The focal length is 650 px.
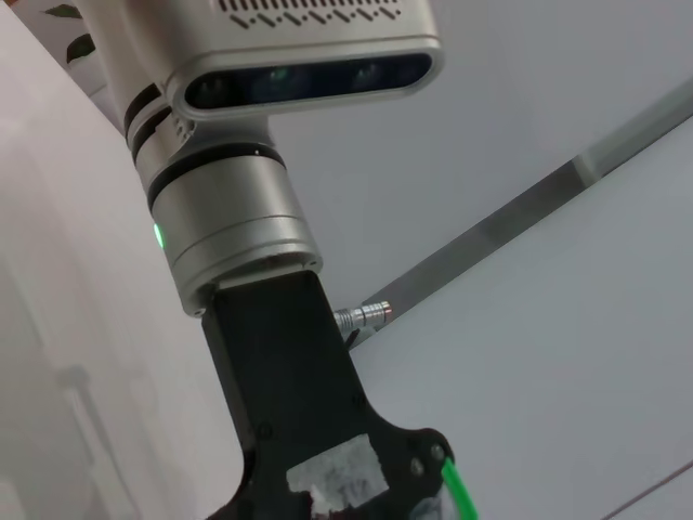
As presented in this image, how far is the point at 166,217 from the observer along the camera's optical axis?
0.234 metres

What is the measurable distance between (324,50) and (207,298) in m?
0.096

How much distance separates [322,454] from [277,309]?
0.172ft

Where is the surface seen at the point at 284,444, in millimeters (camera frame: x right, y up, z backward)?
(-22, -58, -208)

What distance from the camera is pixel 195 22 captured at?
0.174 meters

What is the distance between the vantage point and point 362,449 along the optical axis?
0.212 metres

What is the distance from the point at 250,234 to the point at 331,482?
8.6 centimetres

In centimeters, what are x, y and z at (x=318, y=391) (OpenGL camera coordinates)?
(-1.2, -4.3, -21.9)

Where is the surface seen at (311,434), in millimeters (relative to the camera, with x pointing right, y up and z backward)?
(-14, -56, -211)

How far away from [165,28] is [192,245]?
7.6 centimetres

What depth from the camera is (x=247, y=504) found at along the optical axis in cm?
19.6

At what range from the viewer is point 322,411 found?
0.708 ft

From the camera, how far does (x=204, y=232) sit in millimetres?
226

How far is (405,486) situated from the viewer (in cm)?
20.8

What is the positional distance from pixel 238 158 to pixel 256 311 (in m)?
0.055

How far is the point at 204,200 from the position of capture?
22.8cm

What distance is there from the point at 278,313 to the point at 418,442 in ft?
0.212

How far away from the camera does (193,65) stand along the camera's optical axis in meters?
0.172
